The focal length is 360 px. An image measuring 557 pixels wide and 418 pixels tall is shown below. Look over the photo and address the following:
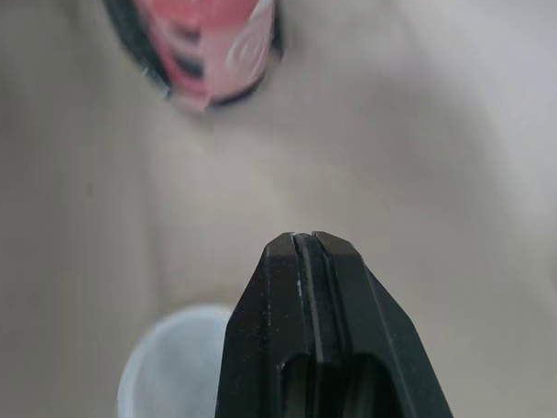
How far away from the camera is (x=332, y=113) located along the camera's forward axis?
8.01 inches

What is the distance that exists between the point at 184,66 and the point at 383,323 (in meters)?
0.147

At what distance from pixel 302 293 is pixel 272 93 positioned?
0.537 ft

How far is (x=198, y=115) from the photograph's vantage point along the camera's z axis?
0.199 meters

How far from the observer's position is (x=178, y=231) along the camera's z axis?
0.172m

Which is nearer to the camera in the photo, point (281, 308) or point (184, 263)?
point (281, 308)

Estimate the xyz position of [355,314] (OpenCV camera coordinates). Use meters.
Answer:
(0.013, 0.018, 0.061)

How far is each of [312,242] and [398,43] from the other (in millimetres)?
199

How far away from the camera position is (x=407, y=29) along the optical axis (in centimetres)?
23.4

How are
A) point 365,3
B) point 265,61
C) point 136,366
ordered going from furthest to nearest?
point 365,3
point 265,61
point 136,366

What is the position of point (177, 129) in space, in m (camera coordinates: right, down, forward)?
(-0.055, -0.043, 0.195)

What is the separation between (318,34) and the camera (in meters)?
0.227

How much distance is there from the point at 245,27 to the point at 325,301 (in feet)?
0.425

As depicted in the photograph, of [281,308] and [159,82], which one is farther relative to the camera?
[159,82]

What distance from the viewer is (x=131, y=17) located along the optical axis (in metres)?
0.165

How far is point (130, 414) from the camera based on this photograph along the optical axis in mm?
142

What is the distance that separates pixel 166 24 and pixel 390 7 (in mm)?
166

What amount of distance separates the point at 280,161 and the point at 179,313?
9.0cm

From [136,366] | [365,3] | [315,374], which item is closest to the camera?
[315,374]

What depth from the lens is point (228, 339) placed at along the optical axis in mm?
62

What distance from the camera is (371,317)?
0.203 ft

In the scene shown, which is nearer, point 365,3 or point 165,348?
point 165,348

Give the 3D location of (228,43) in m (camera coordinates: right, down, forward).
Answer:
(-0.022, -0.072, 0.155)
